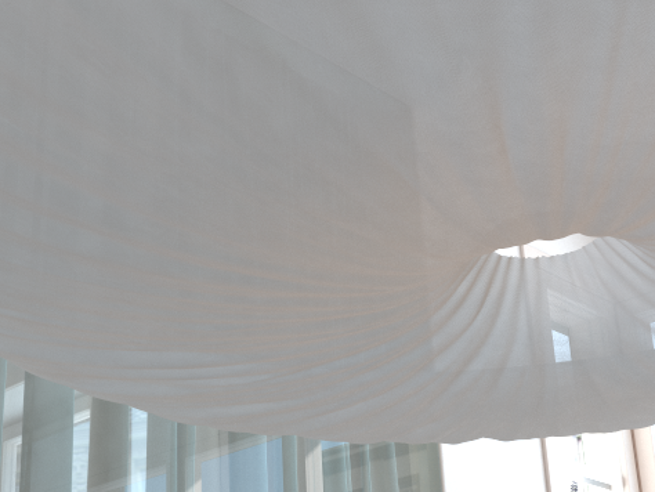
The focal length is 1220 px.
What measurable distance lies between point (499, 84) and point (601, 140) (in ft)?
0.32

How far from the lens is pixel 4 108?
33.8 inches

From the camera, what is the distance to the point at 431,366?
4.24ft

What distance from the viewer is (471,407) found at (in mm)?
1386

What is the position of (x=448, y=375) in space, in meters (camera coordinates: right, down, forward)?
(0.13, 0.14, 1.30)

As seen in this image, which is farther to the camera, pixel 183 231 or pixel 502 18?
pixel 183 231

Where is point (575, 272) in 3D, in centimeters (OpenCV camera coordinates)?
(25, 3, 124)

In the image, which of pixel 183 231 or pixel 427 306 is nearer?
pixel 183 231

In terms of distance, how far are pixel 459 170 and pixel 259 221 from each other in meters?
0.16

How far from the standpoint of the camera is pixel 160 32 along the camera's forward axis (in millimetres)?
779

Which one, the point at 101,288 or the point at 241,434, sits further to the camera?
the point at 241,434

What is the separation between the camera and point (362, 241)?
3.24ft

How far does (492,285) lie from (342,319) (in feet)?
0.59

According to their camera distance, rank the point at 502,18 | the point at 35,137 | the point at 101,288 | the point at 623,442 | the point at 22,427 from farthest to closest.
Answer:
the point at 623,442
the point at 22,427
the point at 101,288
the point at 35,137
the point at 502,18

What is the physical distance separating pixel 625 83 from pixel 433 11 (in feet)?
0.47

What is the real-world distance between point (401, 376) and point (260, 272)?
32 centimetres

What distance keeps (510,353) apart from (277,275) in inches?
14.0

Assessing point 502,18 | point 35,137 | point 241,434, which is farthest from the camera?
point 241,434

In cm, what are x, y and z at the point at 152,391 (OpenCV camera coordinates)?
(-19, 16, 135)

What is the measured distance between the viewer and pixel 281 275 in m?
1.03

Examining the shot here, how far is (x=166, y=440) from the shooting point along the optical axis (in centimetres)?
230

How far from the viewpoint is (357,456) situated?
271 centimetres

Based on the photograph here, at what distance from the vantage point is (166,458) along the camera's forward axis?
229cm
